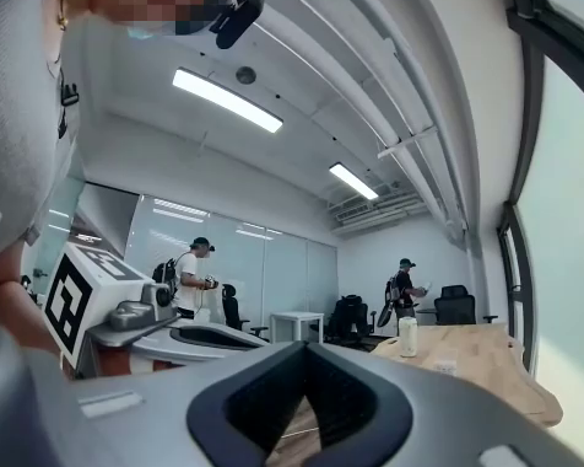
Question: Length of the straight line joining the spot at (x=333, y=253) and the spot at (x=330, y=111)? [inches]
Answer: About 134.5 in.

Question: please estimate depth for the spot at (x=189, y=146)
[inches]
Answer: About 116.6 in.

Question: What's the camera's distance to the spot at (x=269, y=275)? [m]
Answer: About 3.424 m.

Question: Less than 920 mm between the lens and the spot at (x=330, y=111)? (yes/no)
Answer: No.

